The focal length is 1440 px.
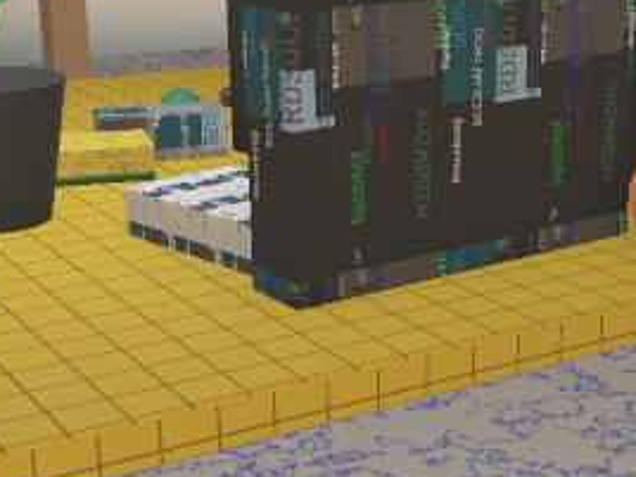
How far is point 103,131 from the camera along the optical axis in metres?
1.33

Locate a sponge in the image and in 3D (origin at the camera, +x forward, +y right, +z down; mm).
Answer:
[105, 157], at (1268, -180, -69)

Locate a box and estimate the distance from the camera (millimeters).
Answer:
(172, 126), 1345 millimeters

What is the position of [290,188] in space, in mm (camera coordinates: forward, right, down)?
(915, -17, -31)

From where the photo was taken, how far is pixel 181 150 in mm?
1354

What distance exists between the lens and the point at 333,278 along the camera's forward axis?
37.19 inches

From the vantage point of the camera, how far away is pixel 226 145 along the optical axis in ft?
4.48

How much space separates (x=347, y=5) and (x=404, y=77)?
0.07 m

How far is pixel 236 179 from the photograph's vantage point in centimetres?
112.5

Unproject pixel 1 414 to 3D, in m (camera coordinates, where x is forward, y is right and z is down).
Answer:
(0.793, -0.166, 0.093)

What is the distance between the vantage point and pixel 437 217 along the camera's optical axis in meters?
0.98

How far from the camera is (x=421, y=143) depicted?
3.144 feet

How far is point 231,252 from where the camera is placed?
3.352 feet

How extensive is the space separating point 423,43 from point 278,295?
0.19m
